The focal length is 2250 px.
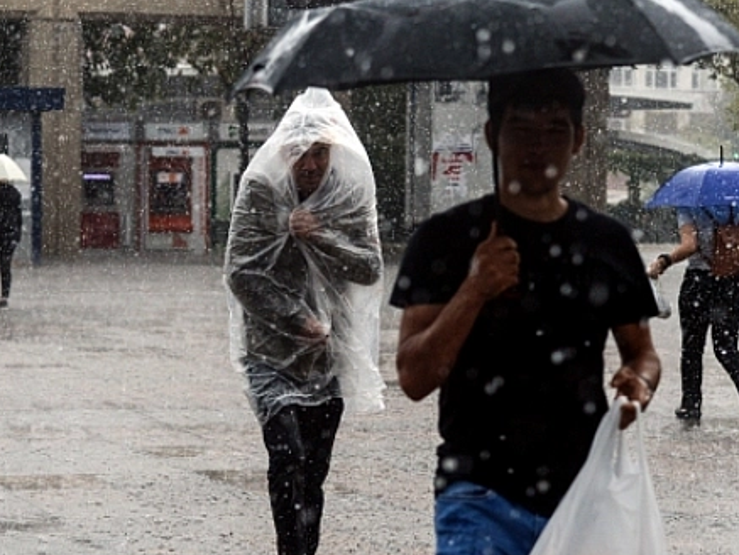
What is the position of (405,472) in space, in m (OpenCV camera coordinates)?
(0.16, 0.90, 10.34)

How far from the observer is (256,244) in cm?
722

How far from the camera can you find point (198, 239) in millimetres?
43020

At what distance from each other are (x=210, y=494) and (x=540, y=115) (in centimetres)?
562

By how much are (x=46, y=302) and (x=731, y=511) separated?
52.2 ft

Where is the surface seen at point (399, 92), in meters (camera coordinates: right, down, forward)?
(0.59, -3.60, 43.84)

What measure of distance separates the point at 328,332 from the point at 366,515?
76.0 inches

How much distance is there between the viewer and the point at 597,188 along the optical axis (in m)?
39.8

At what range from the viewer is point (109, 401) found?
13485mm

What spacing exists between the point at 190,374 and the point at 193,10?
78.5 feet

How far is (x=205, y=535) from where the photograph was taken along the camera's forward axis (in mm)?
8456

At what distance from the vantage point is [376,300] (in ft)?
24.7

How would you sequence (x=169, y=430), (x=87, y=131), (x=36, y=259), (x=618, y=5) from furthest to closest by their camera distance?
(x=87, y=131)
(x=36, y=259)
(x=169, y=430)
(x=618, y=5)

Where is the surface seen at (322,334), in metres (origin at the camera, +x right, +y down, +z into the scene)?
(-0.15, 0.18, 7.18)

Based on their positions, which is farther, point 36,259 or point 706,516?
point 36,259

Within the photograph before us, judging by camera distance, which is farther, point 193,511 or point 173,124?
point 173,124

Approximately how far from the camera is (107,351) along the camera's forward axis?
17.4 m

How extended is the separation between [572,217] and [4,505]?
5388 millimetres

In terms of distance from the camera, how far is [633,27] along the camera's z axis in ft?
13.3

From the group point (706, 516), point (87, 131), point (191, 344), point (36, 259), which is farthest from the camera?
point (87, 131)

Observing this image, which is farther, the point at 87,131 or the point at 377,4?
the point at 87,131

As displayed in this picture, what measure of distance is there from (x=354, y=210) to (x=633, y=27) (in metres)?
3.25

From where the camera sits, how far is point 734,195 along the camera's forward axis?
1233cm
